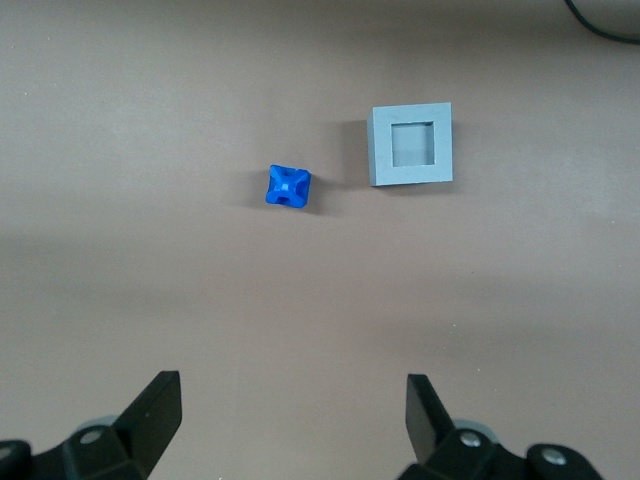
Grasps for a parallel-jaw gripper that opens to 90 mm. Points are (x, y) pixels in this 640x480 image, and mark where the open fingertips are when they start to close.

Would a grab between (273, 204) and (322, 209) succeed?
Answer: No

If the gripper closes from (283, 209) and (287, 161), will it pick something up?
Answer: Yes

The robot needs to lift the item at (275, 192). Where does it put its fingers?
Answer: [[262, 182], [316, 191]]

